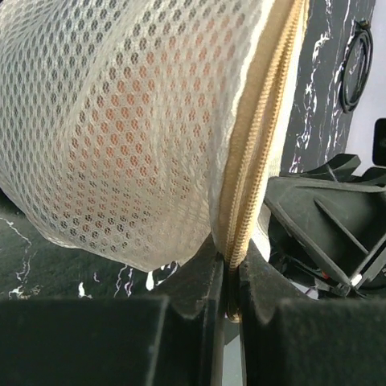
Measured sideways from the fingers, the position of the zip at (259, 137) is 0.3 in to the right.
